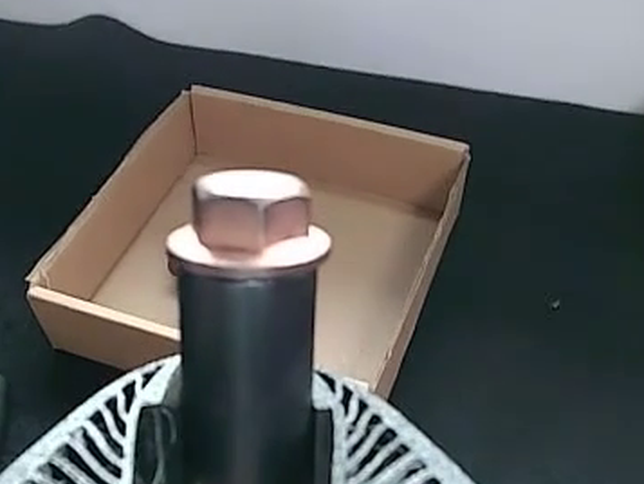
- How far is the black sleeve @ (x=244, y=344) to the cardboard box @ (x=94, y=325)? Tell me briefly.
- Approximately 244 mm.
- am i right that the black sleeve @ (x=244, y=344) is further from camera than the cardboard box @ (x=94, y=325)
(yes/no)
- No.
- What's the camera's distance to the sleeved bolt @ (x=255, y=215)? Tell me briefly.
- 108 mm from the camera.
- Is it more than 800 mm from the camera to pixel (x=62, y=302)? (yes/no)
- No.
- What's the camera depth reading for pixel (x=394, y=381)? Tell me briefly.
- About 357 mm.
